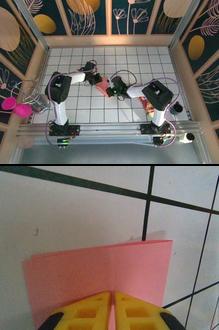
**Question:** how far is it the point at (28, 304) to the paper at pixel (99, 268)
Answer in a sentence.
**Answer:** That's roughly 0.040 metres.

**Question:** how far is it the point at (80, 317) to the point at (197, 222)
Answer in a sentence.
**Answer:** That's roughly 0.137 metres.

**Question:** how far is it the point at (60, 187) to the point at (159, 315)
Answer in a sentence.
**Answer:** That's roughly 0.075 metres.

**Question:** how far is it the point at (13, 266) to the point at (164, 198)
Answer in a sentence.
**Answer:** That's roughly 0.105 metres.

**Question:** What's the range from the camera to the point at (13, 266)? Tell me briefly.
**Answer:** About 0.059 metres from the camera.

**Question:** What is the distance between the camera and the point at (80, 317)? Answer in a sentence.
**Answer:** Its depth is about 0.071 metres.

